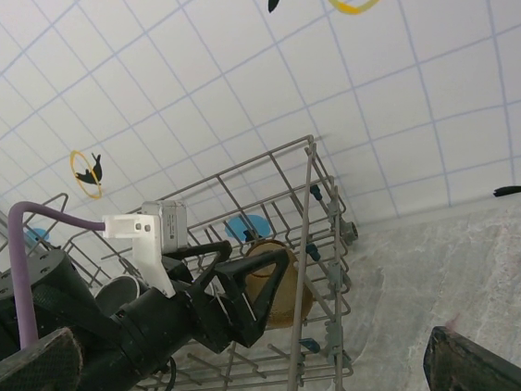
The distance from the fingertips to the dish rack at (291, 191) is 44.2 centimetres.
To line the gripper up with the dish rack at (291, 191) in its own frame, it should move 6.3 centimetres right and 12.6 centimetres down.
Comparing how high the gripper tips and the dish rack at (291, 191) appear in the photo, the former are lower.
